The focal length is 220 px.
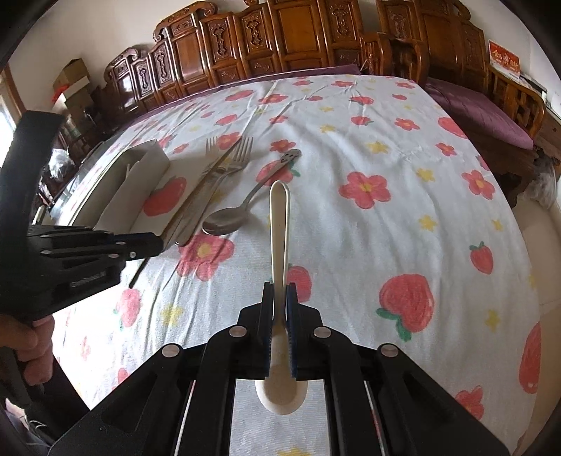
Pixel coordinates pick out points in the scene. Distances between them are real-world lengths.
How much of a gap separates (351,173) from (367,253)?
10.3cm

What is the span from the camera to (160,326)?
0.17 metres

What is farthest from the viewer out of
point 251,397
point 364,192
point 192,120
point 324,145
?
point 192,120

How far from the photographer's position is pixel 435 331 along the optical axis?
0.12 m

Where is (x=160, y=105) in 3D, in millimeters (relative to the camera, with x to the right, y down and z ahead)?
(-894, -987, 1215)

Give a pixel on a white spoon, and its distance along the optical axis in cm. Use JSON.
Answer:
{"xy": [279, 224], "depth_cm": 15.0}

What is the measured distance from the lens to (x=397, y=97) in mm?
338

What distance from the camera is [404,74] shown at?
0.54 metres

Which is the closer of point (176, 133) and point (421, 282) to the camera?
point (421, 282)

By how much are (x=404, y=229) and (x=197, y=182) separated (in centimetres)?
26.2

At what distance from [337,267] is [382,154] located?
169mm

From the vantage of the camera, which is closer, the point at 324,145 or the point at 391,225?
the point at 391,225

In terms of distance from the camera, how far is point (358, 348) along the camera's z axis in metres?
0.07

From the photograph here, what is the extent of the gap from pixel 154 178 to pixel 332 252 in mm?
302

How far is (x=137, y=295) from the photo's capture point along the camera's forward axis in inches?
7.78

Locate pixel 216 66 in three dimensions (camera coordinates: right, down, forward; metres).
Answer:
(-0.382, -1.044, 0.976)

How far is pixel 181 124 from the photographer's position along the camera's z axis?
1.508ft

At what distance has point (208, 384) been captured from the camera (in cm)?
5.3
